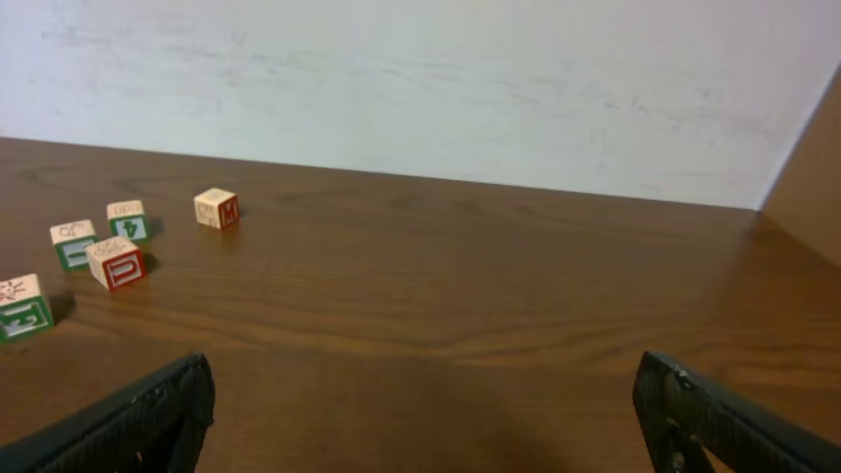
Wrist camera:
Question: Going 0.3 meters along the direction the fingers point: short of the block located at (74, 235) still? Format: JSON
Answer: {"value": false}

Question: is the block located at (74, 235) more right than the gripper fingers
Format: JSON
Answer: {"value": false}

